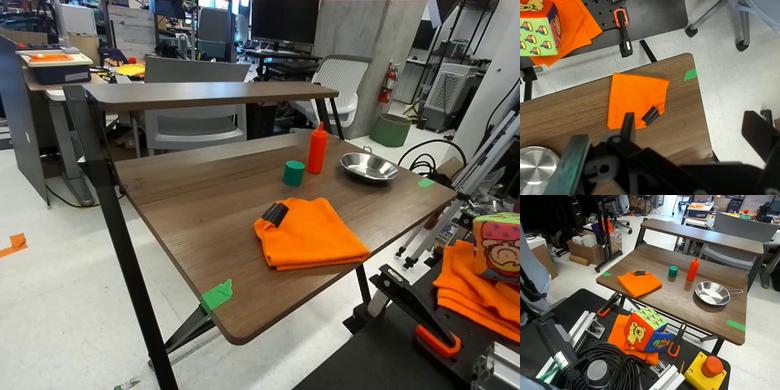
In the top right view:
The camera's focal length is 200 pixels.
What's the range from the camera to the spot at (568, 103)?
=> About 51.3 centimetres from the camera.
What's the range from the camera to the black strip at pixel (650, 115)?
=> About 55.7 centimetres from the camera.
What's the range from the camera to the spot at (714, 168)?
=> About 9.3 centimetres from the camera.
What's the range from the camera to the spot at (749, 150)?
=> About 156.6 centimetres from the camera.
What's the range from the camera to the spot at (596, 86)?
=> About 52.1 centimetres from the camera.
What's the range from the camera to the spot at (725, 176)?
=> About 8.8 centimetres from the camera.
